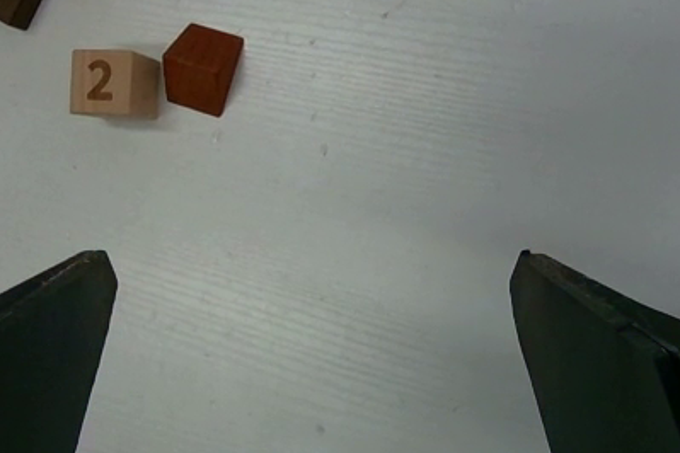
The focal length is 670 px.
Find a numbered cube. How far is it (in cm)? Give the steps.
Position in the image: (115, 82)
Opposite edges: (73, 81), (158, 85)
Size in pixels = √((158 - 73)² + (85 - 81)²) = 85 px
Physical size ≈ 3.9 cm
Depth = focal length × physical size / size in pixels = 670 × 3.9 / 85 = 30.7 cm
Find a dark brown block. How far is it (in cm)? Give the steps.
Position in the image: (201, 57)
Opposite edges: (187, 106), (210, 29)
Size in pixels = √((210 - 187)² + (106 - 29)²) = 80 px
Physical size ≈ 3.8 cm
Depth = focal length × physical size / size in pixels = 670 × 3.8 / 80 = 31.8 cm
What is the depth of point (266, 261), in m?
0.320
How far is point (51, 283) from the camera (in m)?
0.120
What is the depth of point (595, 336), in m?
0.103
